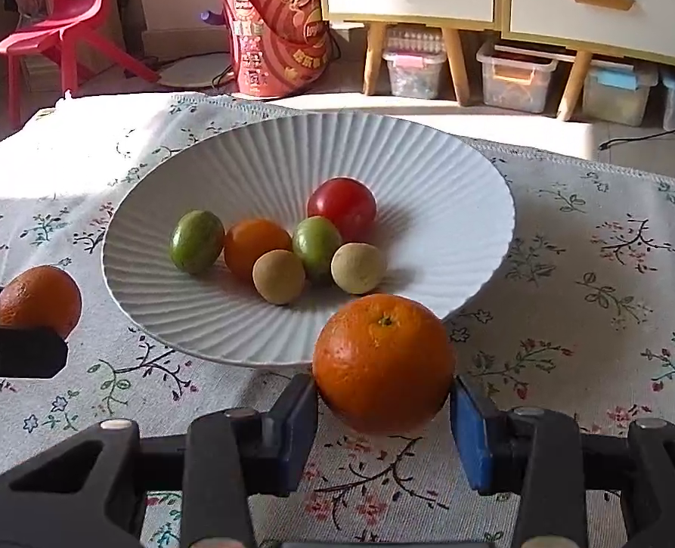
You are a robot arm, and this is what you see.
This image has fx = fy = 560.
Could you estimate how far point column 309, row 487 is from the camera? The depth is 207 mm.
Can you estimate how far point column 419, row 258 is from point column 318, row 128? About 129 mm.
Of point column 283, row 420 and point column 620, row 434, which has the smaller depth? Looks like point column 283, row 420.
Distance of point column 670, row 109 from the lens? 1023 mm.
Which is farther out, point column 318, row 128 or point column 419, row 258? That's point column 318, row 128.
